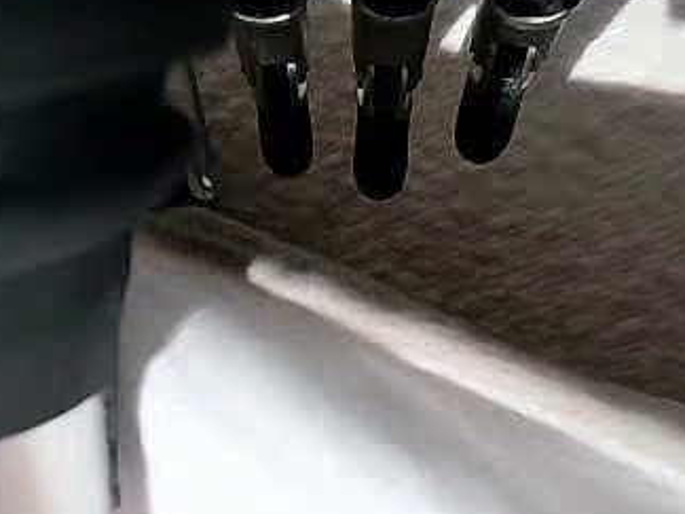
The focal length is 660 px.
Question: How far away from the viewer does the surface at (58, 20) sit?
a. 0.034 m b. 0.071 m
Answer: b

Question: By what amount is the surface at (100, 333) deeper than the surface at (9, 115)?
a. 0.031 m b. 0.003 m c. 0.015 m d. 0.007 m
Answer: a

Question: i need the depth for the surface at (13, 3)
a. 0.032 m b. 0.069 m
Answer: b

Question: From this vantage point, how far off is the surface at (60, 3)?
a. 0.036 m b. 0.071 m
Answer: b

